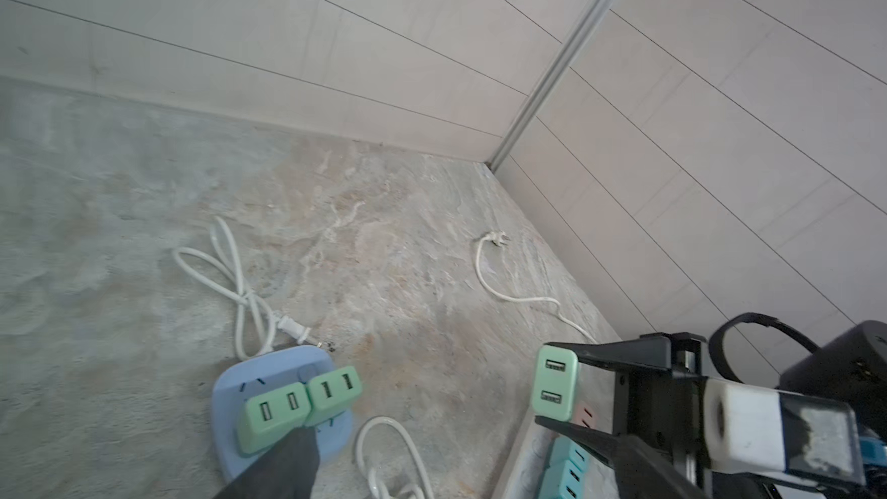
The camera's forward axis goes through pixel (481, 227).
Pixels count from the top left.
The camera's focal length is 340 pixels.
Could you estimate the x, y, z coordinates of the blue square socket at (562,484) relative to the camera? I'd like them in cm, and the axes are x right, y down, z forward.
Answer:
9.4, 21.3, 33.0
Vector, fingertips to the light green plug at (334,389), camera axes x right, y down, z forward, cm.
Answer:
-10.5, 5.2, 17.5
